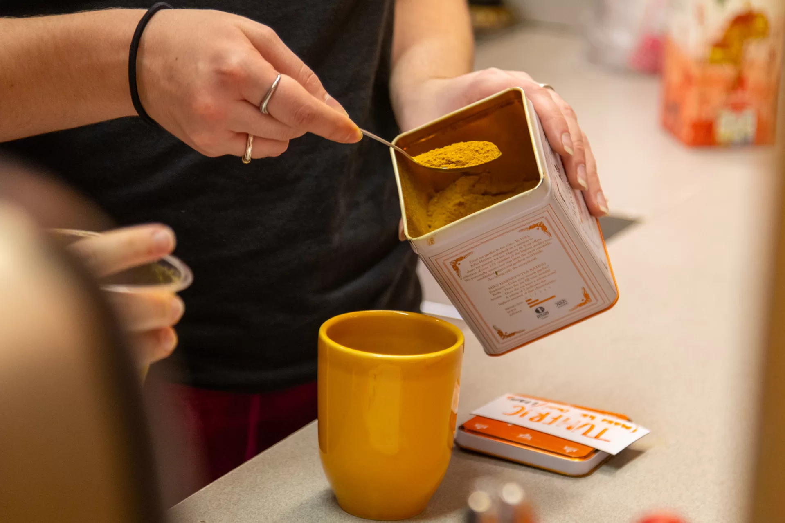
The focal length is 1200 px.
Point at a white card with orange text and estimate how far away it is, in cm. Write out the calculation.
Location: (564, 421)
Edges: (472, 411), (639, 438)
Span in the image = sqrt((639 - 472)^2 + (438 - 411)^2) = 169 px
Actual span ≈ 10.0 cm
Depth = focal length * actual span / span in the image = 1200 * 10.0 / 169 = 71.0 cm
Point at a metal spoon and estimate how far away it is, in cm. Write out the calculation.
Location: (414, 160)
Edges: (363, 133), (491, 160)
Span in the image = sqrt((491 - 363)^2 + (160 - 133)^2) = 131 px
Actual span ≈ 7.5 cm
Depth = focal length * actual span / span in the image = 1200 * 7.5 / 131 = 68.7 cm
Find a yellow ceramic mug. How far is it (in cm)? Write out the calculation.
Location: (386, 408)
Edges: (380, 518), (392, 311)
Span in the image = sqrt((392 - 380)^2 + (518 - 311)^2) = 207 px
Actual span ≈ 10.7 cm
Depth = focal length * actual span / span in the image = 1200 * 10.7 / 207 = 62.0 cm
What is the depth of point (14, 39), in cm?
64.3
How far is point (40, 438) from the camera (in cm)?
37.6
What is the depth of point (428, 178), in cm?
70.7
